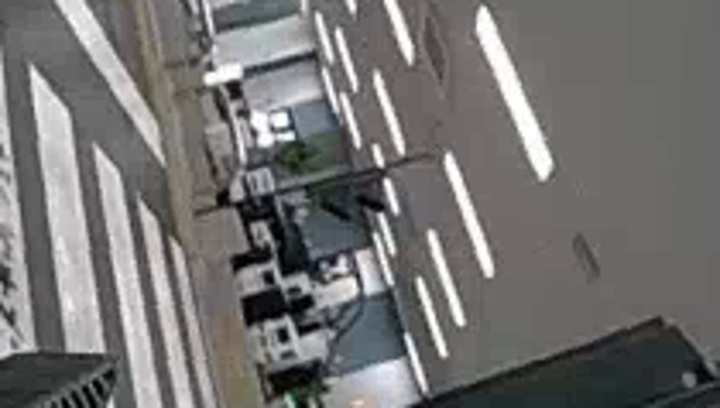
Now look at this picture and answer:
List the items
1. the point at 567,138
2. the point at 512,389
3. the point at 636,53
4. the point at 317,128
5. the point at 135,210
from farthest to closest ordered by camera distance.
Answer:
the point at 317,128, the point at 135,210, the point at 567,138, the point at 636,53, the point at 512,389

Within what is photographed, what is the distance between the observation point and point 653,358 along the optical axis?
165.8cm

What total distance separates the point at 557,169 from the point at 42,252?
9.056 feet

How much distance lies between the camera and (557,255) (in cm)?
461.0

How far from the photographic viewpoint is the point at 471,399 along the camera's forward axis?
166.7cm

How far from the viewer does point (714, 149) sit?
2798mm

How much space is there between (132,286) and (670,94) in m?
3.24

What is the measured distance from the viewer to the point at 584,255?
4.23m

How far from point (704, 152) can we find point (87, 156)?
10.973 ft

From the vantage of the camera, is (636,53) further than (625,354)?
Yes

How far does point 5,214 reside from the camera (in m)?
2.98

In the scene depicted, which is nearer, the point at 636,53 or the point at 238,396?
the point at 636,53

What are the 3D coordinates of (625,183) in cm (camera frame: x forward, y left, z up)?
(355.3, -128.0, 10.2)

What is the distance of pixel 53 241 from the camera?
347.1 cm

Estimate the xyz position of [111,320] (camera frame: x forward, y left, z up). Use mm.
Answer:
(4012, 1316, -614)

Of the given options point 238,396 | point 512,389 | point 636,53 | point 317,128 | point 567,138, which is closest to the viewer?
point 512,389

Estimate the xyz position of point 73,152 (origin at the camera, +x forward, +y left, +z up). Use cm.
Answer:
(413.2, 157.9, 28.9)

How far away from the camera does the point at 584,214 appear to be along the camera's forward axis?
410.3 cm

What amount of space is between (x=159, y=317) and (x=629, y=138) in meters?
3.25

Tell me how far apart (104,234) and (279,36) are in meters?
4.03

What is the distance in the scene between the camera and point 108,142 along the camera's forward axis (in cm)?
502.6

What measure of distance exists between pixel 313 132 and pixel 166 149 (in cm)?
180.7

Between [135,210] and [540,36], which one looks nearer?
[540,36]
